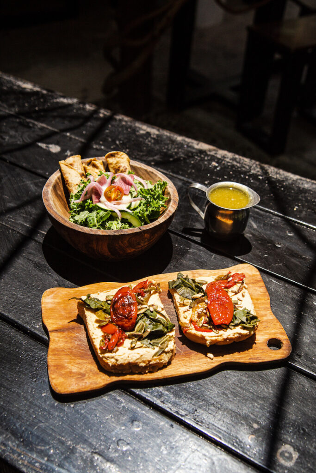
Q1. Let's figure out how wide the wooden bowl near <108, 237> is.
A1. It's about 0.159 m across.

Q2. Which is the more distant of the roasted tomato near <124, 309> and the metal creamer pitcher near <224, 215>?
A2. It's the metal creamer pitcher.

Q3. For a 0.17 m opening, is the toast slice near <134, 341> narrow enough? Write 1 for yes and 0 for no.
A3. 1

